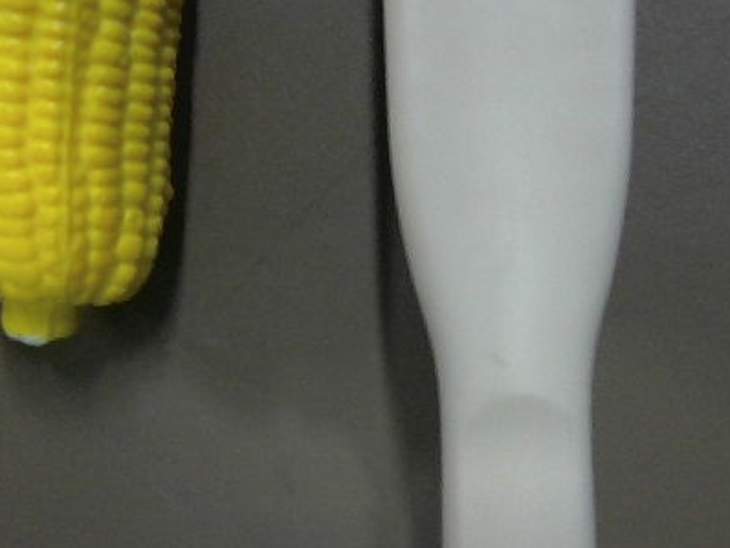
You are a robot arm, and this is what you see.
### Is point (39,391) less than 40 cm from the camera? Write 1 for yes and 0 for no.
1

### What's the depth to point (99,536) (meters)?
Approximately 0.244 m

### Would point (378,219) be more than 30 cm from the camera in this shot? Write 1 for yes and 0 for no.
0

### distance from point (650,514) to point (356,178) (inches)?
Approximately 4.3 in

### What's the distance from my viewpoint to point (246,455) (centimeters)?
Approximately 22.9 cm

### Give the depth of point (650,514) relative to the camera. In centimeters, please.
Approximately 20.8 cm

